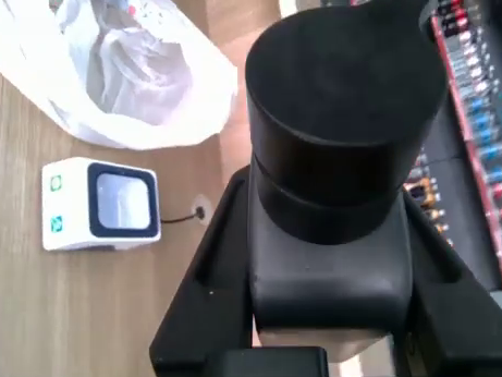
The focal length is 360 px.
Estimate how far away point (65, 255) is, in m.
0.400
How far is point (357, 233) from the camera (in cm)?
7.9
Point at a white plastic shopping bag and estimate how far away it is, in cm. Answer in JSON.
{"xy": [112, 63], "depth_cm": 51.7}
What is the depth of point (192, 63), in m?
0.538
